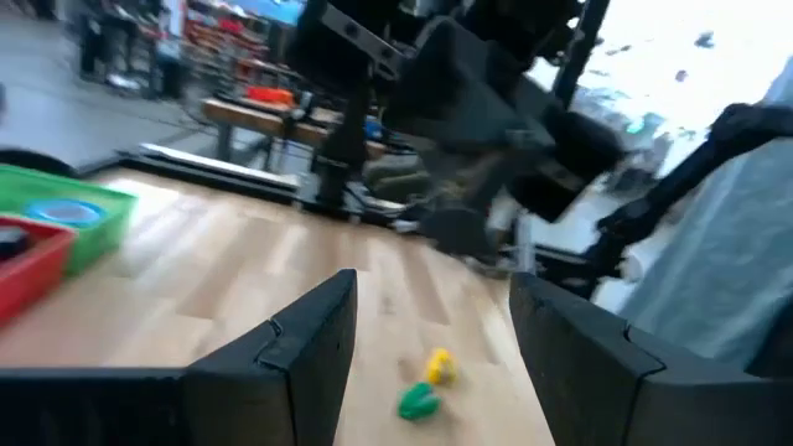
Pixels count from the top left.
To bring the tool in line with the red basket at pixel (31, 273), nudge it left.
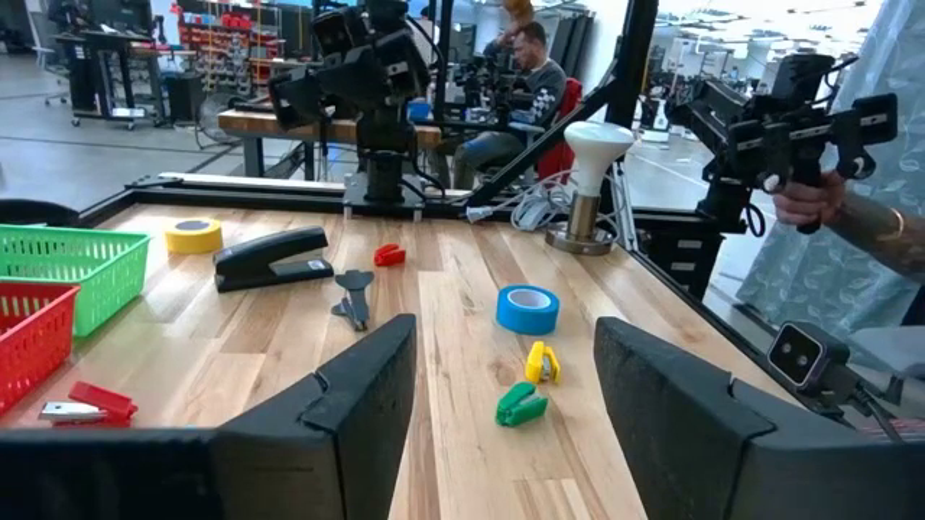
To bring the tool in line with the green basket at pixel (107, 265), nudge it left.
